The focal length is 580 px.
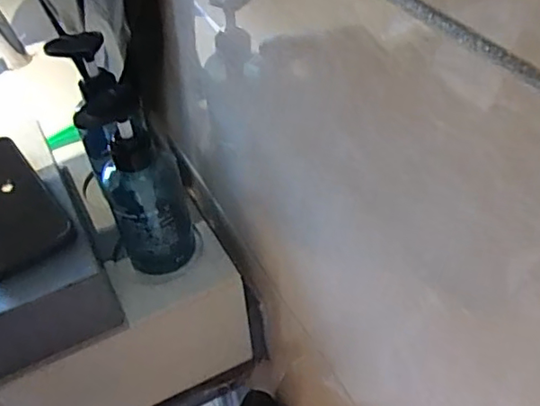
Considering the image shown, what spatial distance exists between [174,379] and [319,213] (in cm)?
29.1

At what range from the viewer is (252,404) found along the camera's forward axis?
65.2cm

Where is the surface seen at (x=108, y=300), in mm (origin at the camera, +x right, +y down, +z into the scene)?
(-137, 82, 480)

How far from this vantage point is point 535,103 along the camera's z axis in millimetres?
177

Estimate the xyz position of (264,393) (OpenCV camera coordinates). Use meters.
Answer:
(-0.006, 0.221, 0.661)

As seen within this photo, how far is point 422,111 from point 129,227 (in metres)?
0.327

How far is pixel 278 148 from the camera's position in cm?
37.3

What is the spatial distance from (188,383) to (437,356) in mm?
352

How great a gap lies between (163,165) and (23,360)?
20.0 cm

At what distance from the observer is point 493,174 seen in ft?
0.655

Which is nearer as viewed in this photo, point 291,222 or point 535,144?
point 535,144

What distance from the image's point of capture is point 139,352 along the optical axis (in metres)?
0.514

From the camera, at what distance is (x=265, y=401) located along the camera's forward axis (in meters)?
0.660

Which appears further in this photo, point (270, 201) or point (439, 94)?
point (270, 201)

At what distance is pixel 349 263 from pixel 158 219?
208 mm

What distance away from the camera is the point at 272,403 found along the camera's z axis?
0.659 meters

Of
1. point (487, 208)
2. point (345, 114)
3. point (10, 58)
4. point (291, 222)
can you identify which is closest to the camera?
point (487, 208)

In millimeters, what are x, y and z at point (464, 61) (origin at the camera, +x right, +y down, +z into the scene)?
(63, -46, 196)

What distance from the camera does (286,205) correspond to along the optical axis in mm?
400

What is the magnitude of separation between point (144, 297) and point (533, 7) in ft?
1.345

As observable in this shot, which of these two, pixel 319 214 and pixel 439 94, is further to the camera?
pixel 319 214

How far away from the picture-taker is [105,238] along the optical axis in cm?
55.3

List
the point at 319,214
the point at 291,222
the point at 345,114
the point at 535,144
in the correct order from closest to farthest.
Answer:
the point at 535,144 → the point at 345,114 → the point at 319,214 → the point at 291,222
